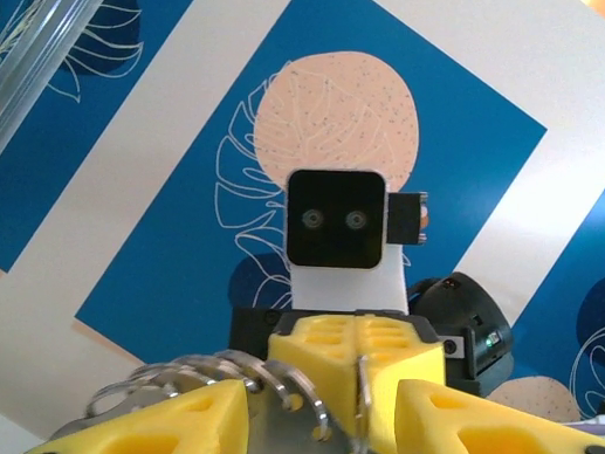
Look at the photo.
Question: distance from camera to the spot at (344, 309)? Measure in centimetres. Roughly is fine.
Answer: 19

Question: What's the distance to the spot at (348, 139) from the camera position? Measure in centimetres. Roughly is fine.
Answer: 67

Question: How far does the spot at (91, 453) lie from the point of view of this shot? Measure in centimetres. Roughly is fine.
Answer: 7

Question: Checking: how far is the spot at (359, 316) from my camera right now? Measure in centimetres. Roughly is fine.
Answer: 17

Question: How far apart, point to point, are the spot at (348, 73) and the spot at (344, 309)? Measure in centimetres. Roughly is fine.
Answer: 54

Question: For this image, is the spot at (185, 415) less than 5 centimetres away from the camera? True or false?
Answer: False.

